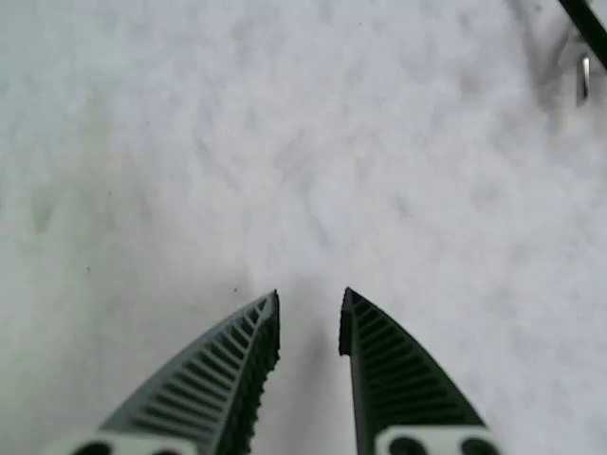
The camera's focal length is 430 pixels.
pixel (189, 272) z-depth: 0.13 m
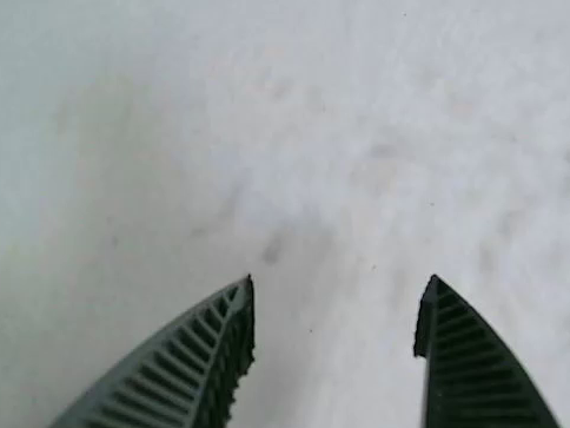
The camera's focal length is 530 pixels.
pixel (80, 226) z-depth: 0.17 m
